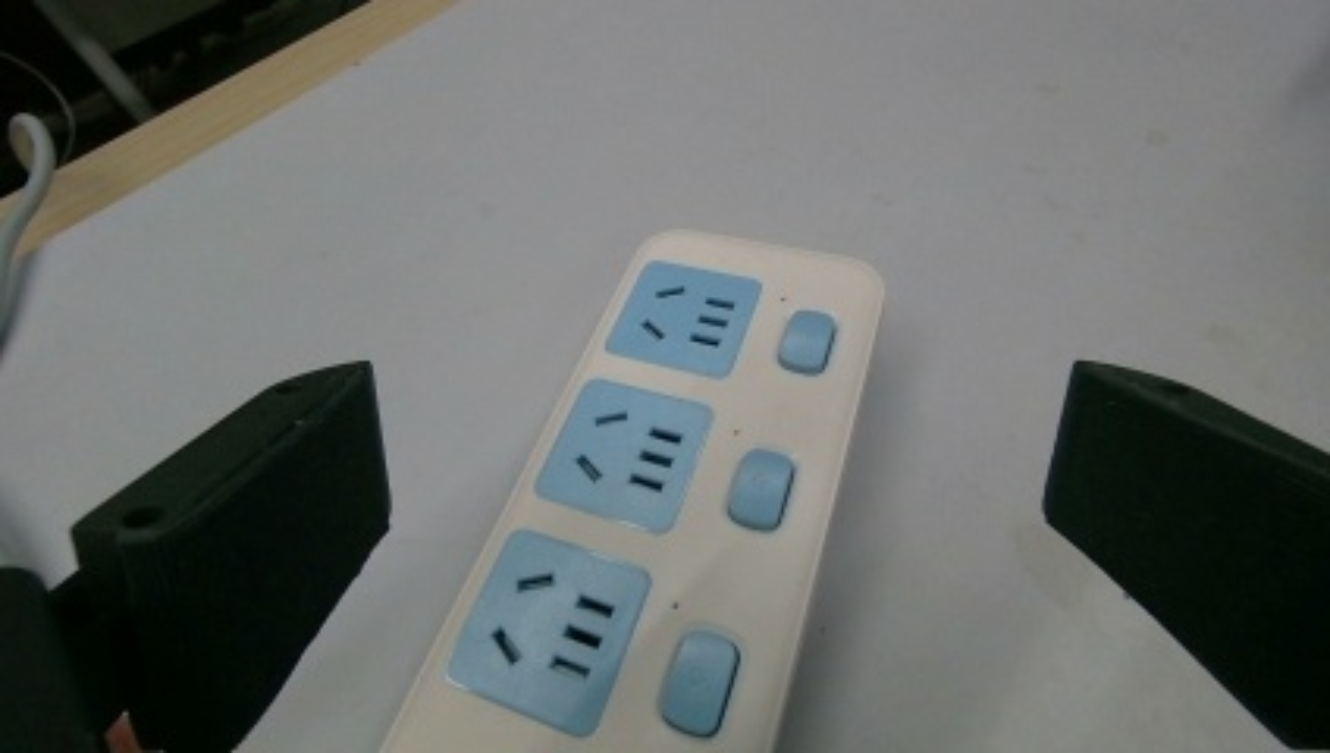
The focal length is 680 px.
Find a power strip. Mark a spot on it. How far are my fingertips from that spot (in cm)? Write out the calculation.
Where the fingertips would meet: at (726, 389), depth ~ 11.2 cm
Power strip: at (675, 503), depth ~ 15.2 cm
Ahead = object depth - fingertip depth = 15.2 - 11.2 = 4.0 cm
Right of the fingertips ~ -0.8 cm
Down from the fingertips ~ 2.6 cm
Total distance = sqrt(ahead**2 + right**2 + down**2) = sqrt(4.0**2 + (-0.8)**2 + 2.6**2) = 4.8 cm
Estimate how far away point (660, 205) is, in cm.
24.7
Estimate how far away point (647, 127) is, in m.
0.273
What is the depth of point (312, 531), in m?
0.075
